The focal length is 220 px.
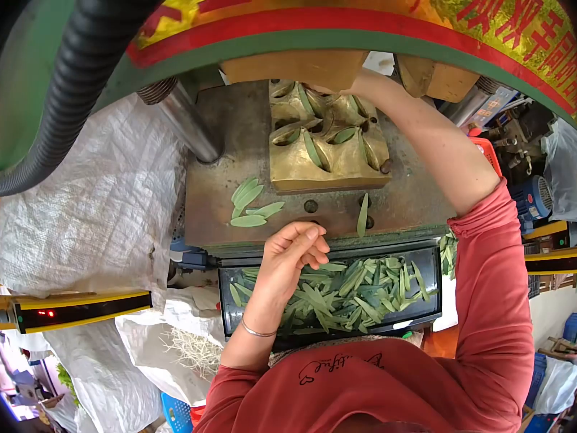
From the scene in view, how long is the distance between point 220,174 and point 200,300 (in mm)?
417

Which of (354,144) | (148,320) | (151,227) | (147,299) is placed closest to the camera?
(354,144)

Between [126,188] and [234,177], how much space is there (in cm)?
17.8

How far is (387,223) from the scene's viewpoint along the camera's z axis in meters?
0.323

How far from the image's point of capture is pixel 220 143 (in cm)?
37.0

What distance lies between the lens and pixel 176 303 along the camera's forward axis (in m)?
0.435

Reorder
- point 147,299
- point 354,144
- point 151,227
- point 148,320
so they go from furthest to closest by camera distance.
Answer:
point 148,320 > point 151,227 > point 147,299 > point 354,144

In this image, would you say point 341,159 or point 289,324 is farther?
point 289,324

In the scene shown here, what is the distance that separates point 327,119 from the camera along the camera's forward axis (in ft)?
0.956

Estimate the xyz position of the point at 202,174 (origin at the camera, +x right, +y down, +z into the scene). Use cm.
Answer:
(-15.0, -7.3, 36.2)

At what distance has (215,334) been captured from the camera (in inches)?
17.98

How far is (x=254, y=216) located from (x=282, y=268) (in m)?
0.099

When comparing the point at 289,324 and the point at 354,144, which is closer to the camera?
the point at 354,144

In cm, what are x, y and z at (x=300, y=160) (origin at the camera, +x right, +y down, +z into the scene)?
(1.5, -7.2, 27.9)

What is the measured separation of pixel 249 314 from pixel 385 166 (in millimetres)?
275

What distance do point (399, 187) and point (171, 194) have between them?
43.7cm

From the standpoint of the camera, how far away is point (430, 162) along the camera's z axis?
0.653 feet

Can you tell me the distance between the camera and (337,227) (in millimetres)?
322

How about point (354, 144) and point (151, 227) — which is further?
point (151, 227)

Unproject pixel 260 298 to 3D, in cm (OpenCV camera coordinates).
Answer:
(-3.8, 10.9, 27.9)

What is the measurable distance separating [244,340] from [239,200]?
0.220m

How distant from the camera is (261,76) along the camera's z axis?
0.386ft

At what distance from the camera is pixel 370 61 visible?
18.1 centimetres
